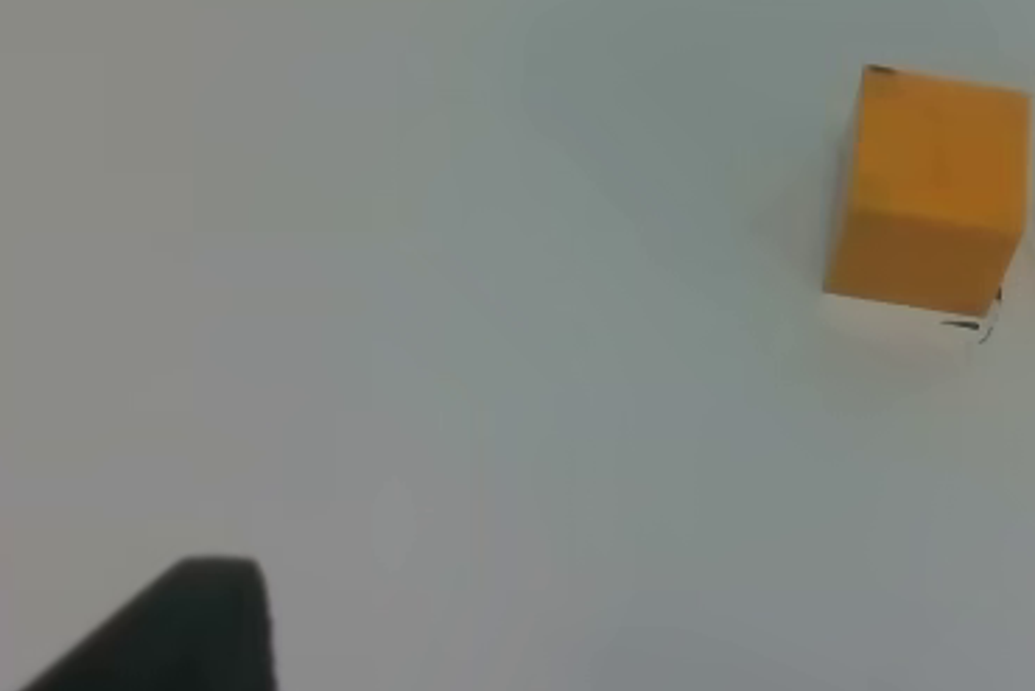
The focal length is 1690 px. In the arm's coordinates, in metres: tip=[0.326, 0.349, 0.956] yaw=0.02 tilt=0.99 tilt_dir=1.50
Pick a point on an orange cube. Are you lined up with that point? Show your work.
Orange cube: pixel (932, 214)
Spot straight below the gripper: below the picture
Error right in the picture ~ 0.063 m
Error up in the picture ~ 0.154 m
Picture right, in the arm's axes = (cos(yaw), sin(yaw)) = (cos(0.02), sin(0.02)) = (1.000, 0.020)
Picture up, in the arm's axes = (-sin(yaw), cos(yaw)) = (-0.020, 1.000)
Move = error right * picture right + error up * picture up = 0.063 * (1.000, 0.020) + 0.154 * (-0.020, 1.000) = (0.060, 0.155) m
Target = tip + move = (0.326, 0.349) + (0.060, 0.155) = (0.386, 0.504) m
Length of the move = sqrt(0.060**2 + 0.155**2) = 0.166 m
Lined up (within 0.02 m)? 0.166 >= 0.02, so no
